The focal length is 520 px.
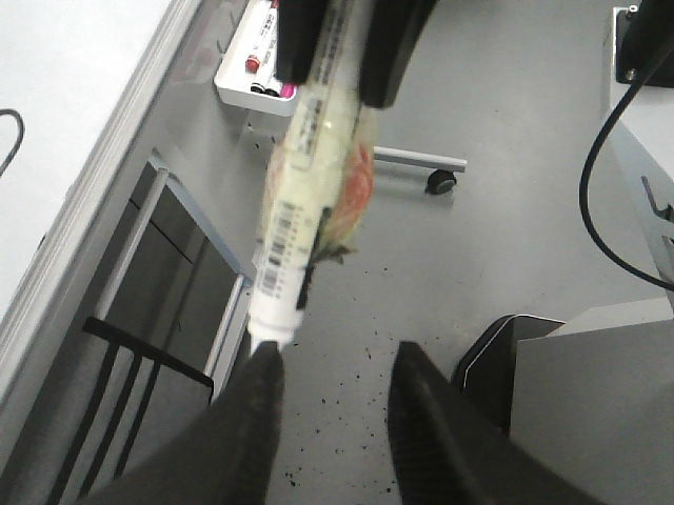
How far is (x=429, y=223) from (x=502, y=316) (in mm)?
257

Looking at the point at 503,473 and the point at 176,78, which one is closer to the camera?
the point at 503,473

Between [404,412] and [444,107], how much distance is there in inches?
50.73

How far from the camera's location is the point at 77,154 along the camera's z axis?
1.032 feet

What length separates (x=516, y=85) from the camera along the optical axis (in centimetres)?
131.9

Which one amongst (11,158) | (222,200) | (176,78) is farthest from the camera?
(222,200)

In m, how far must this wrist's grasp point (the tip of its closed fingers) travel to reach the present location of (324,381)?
0.970

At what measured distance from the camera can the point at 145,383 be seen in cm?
46.8

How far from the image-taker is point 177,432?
55.2 cm

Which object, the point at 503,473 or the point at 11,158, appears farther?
the point at 11,158

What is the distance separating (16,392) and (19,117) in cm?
15.1

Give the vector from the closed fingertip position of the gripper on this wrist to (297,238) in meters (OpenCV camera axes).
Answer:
(-0.009, -0.031, 0.009)

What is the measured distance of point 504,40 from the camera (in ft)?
4.540

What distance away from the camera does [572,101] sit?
1.283 meters

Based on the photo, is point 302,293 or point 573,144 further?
point 573,144

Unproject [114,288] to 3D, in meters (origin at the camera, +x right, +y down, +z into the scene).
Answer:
(-0.176, 0.045, 0.411)

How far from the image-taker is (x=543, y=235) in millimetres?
1143

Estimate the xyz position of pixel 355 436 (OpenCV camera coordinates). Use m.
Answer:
(0.034, 0.392, 0.998)

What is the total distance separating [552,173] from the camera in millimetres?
1205

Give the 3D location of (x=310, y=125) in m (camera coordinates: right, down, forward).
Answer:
(-0.006, -0.025, 0.122)

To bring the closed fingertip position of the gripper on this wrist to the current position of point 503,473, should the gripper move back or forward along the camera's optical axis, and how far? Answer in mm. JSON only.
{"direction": "back", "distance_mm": 48}

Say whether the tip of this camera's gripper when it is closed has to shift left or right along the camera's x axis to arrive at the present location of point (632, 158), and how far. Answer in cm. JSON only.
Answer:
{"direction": "right", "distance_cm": 24.9}

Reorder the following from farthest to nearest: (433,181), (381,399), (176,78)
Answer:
(433,181)
(381,399)
(176,78)

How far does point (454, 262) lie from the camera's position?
3.731 feet

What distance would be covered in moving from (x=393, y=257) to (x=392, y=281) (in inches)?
2.27

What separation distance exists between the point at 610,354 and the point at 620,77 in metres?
0.337

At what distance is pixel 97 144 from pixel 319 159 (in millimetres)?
251
